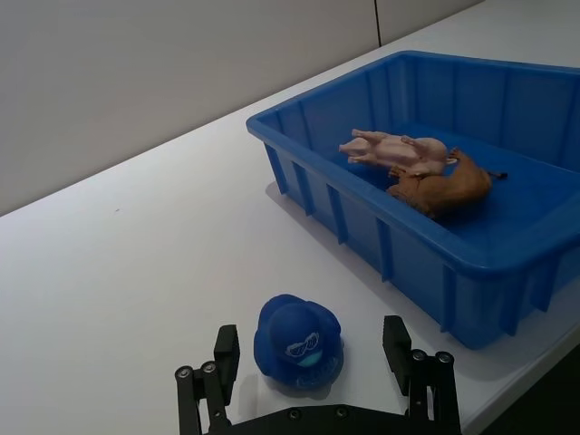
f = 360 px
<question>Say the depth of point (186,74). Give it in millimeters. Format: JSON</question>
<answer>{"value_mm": 498}</answer>
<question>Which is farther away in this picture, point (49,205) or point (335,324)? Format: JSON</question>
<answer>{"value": "point (49,205)"}</answer>
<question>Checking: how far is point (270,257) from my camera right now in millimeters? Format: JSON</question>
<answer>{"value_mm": 261}</answer>
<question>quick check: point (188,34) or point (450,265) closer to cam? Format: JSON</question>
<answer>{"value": "point (450,265)"}</answer>
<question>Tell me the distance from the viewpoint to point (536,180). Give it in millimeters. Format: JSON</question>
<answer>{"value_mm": 252}</answer>
